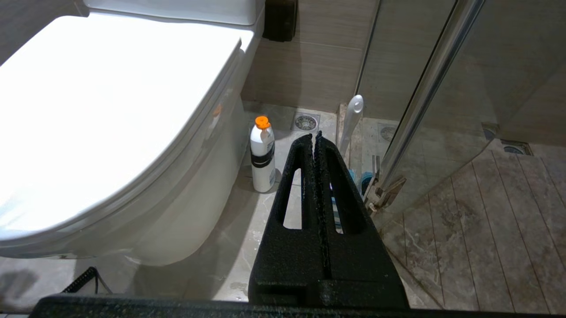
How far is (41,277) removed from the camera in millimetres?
693

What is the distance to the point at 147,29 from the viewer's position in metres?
0.541

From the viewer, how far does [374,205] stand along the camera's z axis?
0.492 metres

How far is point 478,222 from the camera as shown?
0.687 meters

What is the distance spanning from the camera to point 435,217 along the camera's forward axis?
0.695m

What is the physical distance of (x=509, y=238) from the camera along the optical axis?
0.658 metres

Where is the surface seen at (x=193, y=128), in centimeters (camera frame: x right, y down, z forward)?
(-13.5, -4.5, 41.8)

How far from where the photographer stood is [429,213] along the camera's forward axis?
0.701 meters

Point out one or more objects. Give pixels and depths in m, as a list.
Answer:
- white cleaner bottle (261, 155): 0.689 m

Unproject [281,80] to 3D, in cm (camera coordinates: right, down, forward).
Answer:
(-1.4, -26.7, 96.1)

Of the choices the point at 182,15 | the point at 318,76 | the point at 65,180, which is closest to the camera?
the point at 65,180

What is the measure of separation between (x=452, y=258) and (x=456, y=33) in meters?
0.541

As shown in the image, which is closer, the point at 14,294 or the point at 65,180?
the point at 65,180

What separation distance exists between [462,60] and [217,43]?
1.295ft

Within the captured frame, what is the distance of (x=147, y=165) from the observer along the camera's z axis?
13.90 inches

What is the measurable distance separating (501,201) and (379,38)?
0.530 metres

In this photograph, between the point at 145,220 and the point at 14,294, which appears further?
the point at 14,294

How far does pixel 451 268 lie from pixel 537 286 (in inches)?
6.39
